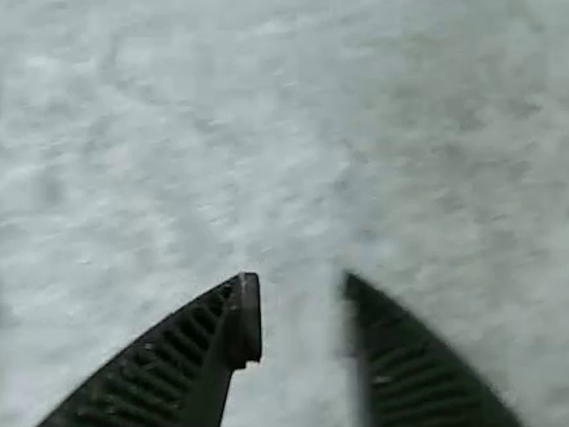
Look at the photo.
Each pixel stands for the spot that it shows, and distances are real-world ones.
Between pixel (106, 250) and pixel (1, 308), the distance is 4.2 cm.
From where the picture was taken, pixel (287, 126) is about 21.4 cm away.
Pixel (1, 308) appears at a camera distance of 21.3 cm.
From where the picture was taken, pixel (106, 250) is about 21.3 cm away.
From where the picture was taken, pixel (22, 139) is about 20.8 cm away.
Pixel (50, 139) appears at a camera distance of 20.9 cm.
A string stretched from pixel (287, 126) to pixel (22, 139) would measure 9.3 cm.
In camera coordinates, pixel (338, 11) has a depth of 21.2 cm.
